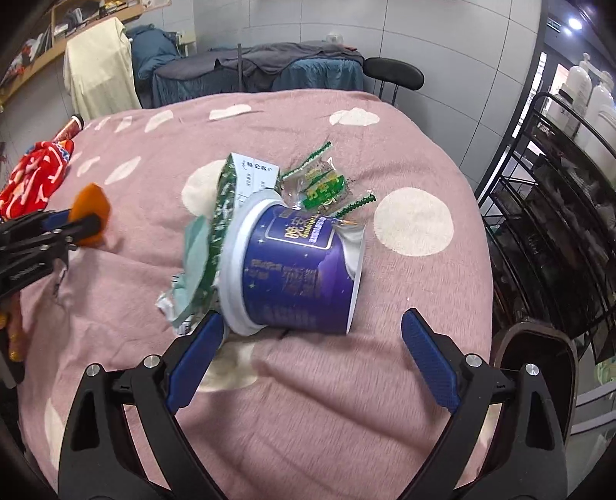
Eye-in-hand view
Next: depth of the point at [218, 95] minus depth of the point at [225, 392].

0.274 m

Please verify whether the lens is less than 0.1 m from the point at [186, 162]. Return a boolean.

false

Guess how far the point at [181, 325] is from the lens.

0.118 m

Estimate how far from the lens the point at [145, 308] is.

0.143 m

